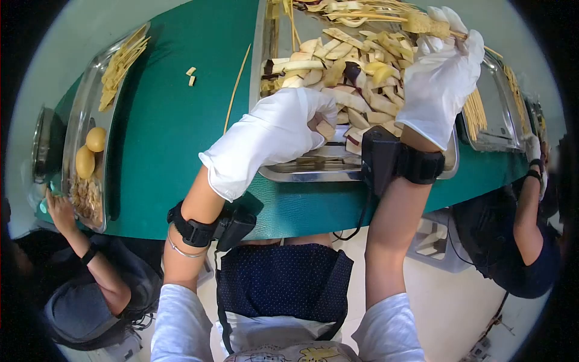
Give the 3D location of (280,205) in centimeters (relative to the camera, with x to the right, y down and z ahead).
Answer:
(-1.2, 3.4, 26.4)

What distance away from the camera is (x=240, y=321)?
0.340 m

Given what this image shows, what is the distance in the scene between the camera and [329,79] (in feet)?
0.766

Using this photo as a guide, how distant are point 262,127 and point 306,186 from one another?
5.20 inches

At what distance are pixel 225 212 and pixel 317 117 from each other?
165 millimetres

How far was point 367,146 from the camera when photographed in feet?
0.548

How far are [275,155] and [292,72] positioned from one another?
162mm

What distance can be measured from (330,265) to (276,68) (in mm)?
427

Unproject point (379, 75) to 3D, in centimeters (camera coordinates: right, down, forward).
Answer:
(13.9, -16.1, 22.5)

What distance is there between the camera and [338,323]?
0.366 m

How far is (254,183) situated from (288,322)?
1.065 feet

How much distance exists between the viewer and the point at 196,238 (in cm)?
17.9

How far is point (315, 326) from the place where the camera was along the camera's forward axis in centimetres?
34.0

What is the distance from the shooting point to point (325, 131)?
0.681 ft

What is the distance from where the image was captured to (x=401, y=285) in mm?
203

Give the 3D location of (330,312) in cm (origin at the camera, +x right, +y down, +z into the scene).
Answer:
(10.5, 32.5, 36.8)

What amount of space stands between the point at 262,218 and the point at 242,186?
0.111 meters

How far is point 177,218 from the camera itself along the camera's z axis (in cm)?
17.4
